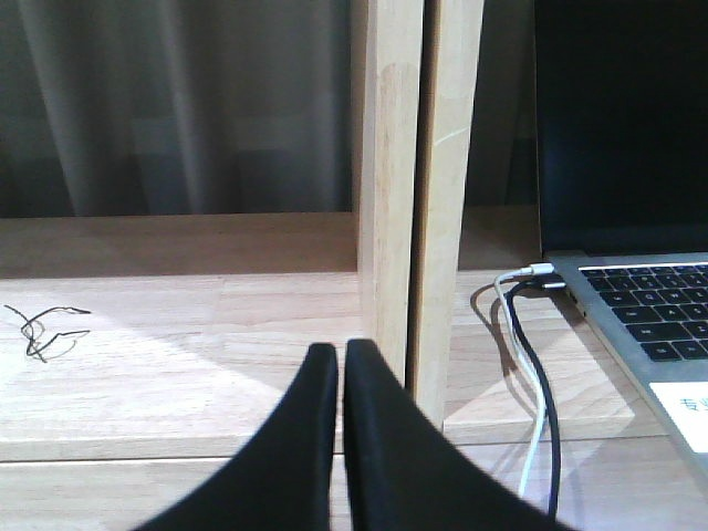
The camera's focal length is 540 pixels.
Please report the distance between the lens and the spot at (616, 458).
Answer: about 32.5 cm
Give me the depth of the spot at (647, 397).
Answer: about 32.0 cm
From the spot at (647, 397), how far is the spot at (616, 458)?
Answer: about 4.1 cm
Where along the depth axis is the spot at (113, 247), counting from the camera?
Answer: about 50.9 cm
depth from camera for the spot at (172, 401)
Answer: about 33.0 cm
What's the as-the-crow-flies distance from the spot at (266, 230) to the spot at (113, 247)?
Answer: about 14.0 cm
The spot at (104, 200) and the spot at (352, 269): which is further from the camera?
Answer: the spot at (104, 200)
